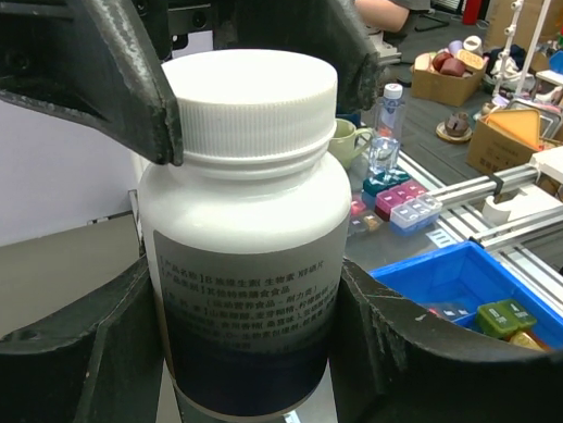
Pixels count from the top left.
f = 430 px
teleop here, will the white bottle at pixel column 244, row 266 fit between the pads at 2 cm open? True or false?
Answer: False
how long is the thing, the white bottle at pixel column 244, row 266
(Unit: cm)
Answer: Approximately 9.4 cm
